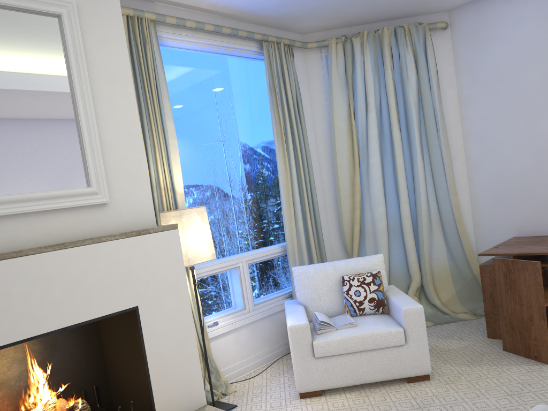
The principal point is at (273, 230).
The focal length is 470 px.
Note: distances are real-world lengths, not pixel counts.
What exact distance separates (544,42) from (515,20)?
0.94ft

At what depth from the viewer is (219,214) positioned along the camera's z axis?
10.9ft

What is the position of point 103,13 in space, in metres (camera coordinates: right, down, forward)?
(-0.83, -1.06, 2.30)

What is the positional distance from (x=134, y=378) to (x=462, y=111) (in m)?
3.27

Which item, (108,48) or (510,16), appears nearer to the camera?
(108,48)

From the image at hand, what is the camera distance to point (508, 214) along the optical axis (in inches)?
151

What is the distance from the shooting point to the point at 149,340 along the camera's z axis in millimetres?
2275

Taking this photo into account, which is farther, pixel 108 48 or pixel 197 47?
pixel 197 47

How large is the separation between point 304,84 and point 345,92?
34 cm

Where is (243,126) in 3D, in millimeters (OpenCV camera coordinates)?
(-226, -780, 3539)

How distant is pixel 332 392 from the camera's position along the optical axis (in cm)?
282

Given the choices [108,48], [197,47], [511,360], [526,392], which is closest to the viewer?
[108,48]

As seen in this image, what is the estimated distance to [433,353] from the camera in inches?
126

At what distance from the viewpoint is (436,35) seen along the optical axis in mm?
3927

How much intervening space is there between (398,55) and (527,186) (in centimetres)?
146

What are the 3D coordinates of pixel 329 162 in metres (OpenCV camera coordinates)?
(0.47, -0.58, 4.02)

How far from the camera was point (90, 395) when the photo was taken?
2517 millimetres

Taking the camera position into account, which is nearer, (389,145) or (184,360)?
(184,360)

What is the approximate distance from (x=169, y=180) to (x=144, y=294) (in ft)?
2.87

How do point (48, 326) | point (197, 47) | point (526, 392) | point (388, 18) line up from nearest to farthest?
point (48, 326), point (526, 392), point (197, 47), point (388, 18)

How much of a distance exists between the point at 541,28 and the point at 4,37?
349 cm

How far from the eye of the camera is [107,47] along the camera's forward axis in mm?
2311

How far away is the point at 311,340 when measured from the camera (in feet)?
9.03
